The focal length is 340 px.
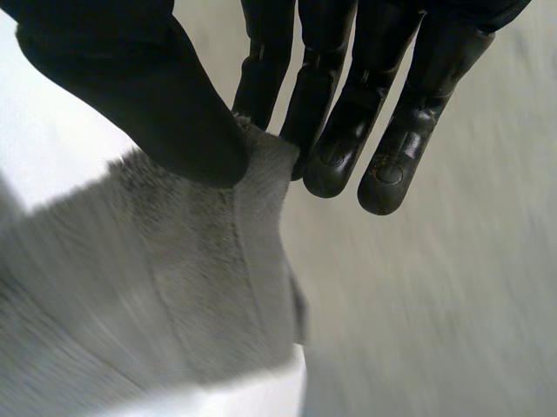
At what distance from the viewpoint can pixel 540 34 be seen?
512mm

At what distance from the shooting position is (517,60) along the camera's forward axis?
1.715 feet

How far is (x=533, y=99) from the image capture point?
0.52 m

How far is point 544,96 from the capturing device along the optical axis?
1.697 ft

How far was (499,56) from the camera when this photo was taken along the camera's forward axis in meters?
0.53

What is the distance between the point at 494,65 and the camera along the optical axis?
53.0cm
